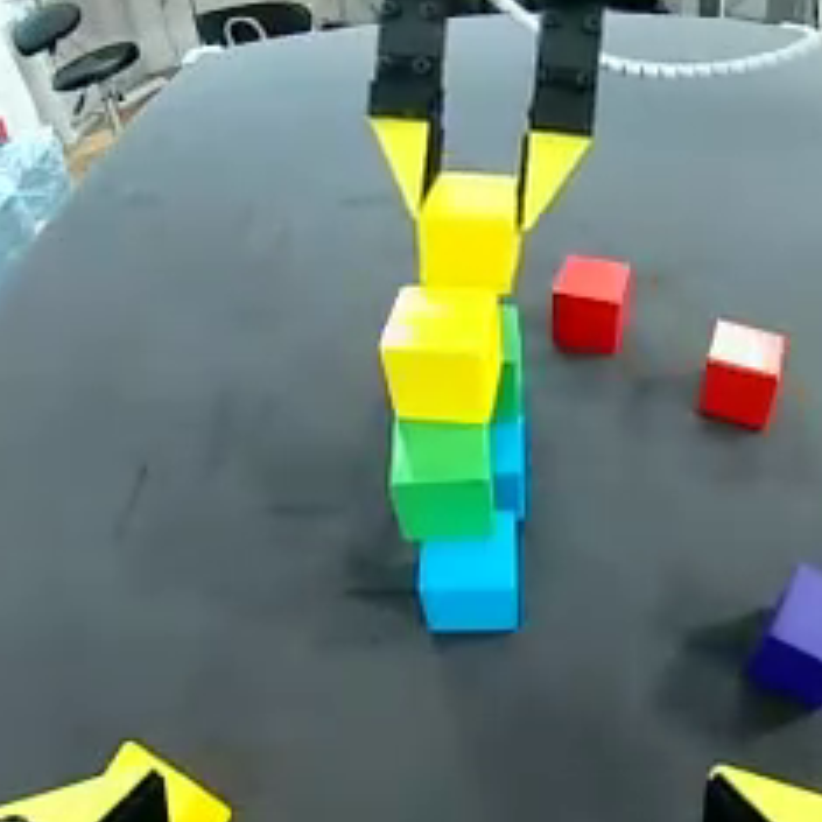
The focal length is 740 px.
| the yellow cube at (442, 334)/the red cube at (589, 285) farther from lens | the red cube |
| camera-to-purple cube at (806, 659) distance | 201 millimeters |
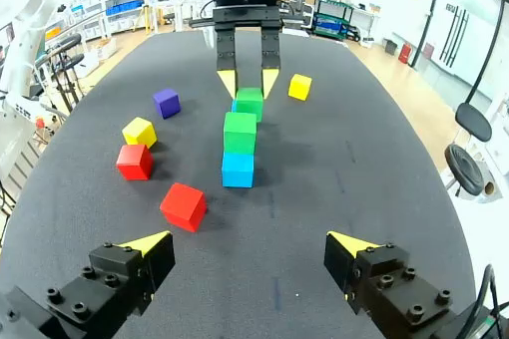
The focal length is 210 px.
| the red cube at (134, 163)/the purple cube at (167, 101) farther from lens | the purple cube |
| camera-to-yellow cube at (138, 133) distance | 218 millimeters |
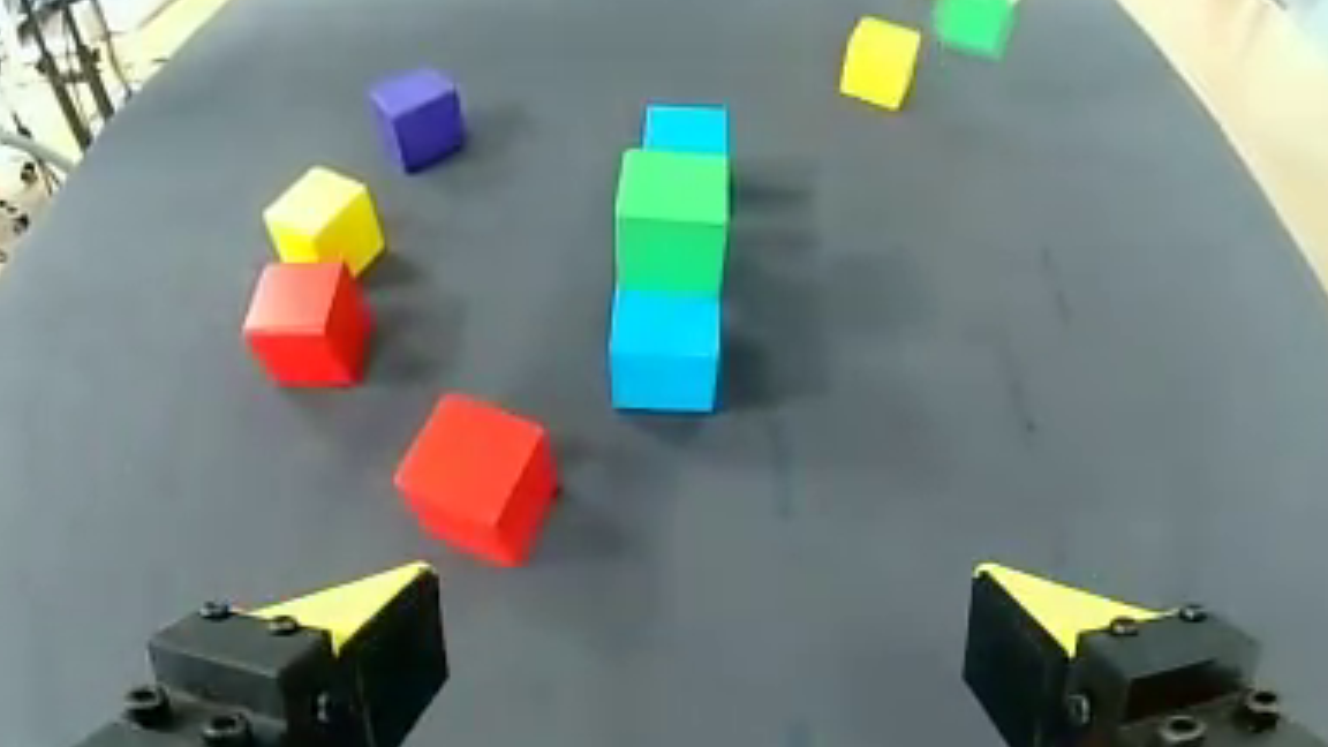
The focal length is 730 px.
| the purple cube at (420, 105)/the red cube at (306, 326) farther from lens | the purple cube |
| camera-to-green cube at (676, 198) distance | 192 millimeters |
